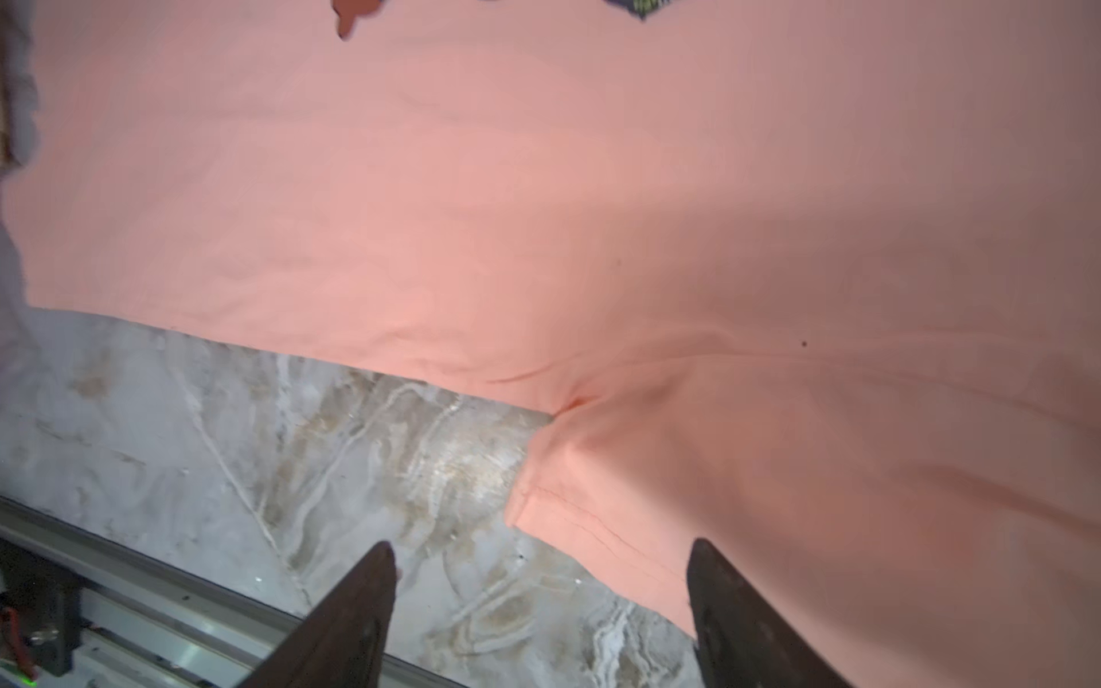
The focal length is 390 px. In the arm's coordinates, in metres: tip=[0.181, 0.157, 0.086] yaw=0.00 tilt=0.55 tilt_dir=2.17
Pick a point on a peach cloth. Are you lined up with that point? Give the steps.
Peach cloth: pixel (731, 230)
Going straight down, the gripper lands at: (590, 469)
Error right in the image ≈ 0.052 m
Error up in the image ≈ 0.086 m
Image right, in the arm's axes = (cos(yaw), sin(yaw)) = (cos(0.00), sin(0.00)) = (1.000, 0.000)
Image up, in the arm's axes = (-sin(yaw), cos(yaw)) = (0.000, 1.000)
Move = error right * image right + error up * image up = 0.052 * (1.000, 0.000) + 0.086 * (0.000, 1.000) = (0.052, 0.086) m
New position = tip + move = (0.181, 0.157) + (0.052, 0.086) = (0.233, 0.243) m
Distance to move = sqrt(0.052^2 + 0.086^2) = 0.100 m
Lined up (within 0.02 m)? 0.100 >= 0.02, so no
